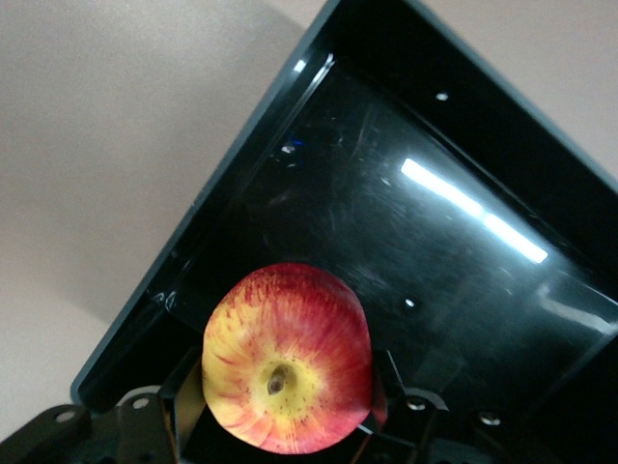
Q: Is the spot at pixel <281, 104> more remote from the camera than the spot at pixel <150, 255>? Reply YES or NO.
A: NO
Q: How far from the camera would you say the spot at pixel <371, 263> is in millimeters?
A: 274 mm
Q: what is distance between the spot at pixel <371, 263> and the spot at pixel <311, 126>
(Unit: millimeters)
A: 106 mm
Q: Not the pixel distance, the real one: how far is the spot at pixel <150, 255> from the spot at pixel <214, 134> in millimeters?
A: 99 mm
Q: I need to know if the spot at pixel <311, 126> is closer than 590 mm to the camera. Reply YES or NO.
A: YES
